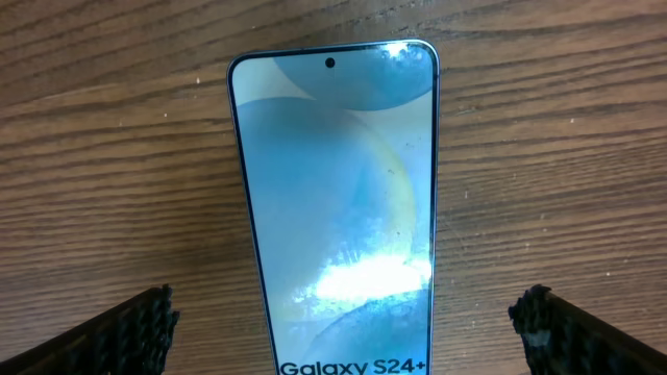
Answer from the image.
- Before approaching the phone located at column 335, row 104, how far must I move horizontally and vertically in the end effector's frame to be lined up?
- 0.1 centimetres right; 4.5 centimetres up
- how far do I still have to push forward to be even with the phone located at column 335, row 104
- 5.3 centimetres
